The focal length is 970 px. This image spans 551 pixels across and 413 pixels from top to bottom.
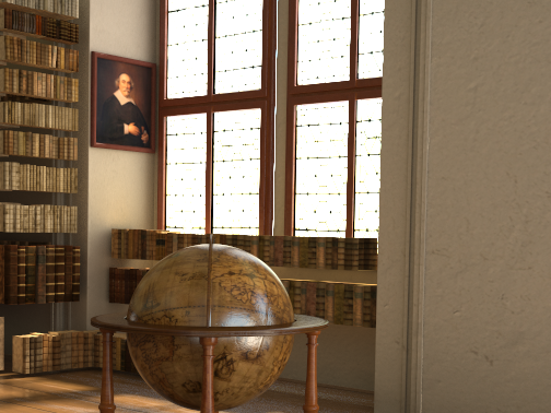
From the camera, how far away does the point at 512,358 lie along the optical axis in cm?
688

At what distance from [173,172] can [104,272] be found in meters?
1.34

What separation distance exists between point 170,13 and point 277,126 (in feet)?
6.86

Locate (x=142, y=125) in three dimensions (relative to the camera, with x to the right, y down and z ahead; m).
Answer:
(-1.46, -0.89, 11.02)

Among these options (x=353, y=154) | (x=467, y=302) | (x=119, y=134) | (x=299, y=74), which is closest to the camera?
(x=467, y=302)

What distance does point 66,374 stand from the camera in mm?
9785

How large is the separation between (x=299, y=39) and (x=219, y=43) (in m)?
1.13

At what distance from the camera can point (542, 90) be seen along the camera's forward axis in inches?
268

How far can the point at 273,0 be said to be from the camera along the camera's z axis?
9.93 m

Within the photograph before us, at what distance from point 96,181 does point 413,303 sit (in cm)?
439

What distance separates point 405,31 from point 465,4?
62cm

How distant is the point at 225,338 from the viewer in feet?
15.9

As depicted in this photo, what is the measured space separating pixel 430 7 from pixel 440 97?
2.29 ft

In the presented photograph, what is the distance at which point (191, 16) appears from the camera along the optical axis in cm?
1078

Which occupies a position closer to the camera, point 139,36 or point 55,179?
point 55,179

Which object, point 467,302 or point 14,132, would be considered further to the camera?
point 14,132

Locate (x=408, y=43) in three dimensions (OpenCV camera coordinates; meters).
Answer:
(1.05, -1.28, 7.73)

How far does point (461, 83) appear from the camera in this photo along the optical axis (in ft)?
23.9

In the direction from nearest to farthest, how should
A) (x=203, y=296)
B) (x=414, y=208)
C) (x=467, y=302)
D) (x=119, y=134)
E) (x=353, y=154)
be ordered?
(x=203, y=296)
(x=467, y=302)
(x=414, y=208)
(x=353, y=154)
(x=119, y=134)

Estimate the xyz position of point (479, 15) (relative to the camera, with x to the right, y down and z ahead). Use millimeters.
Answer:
(1505, -1402, 7200)

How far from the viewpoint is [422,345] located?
7.41 m

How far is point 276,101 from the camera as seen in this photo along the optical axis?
32.5 feet

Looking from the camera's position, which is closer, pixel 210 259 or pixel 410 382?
pixel 210 259
